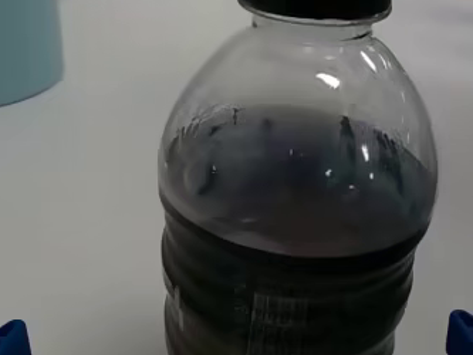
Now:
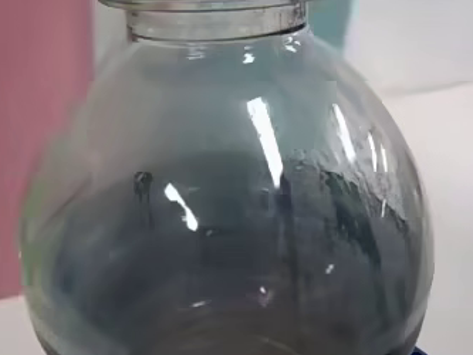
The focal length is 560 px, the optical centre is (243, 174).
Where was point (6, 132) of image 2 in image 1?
out of view
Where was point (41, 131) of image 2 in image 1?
out of view
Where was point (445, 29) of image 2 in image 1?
out of view
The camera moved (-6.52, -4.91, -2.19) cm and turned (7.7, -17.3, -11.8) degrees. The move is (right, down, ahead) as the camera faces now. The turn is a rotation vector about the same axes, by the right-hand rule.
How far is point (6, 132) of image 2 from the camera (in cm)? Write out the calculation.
In image 1: out of view, so can't triangulate
Depth by eye ≈ 30.8 cm
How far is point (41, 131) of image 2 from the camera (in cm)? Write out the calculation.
In image 1: out of view, so can't triangulate
Depth by eye ≈ 32.2 cm
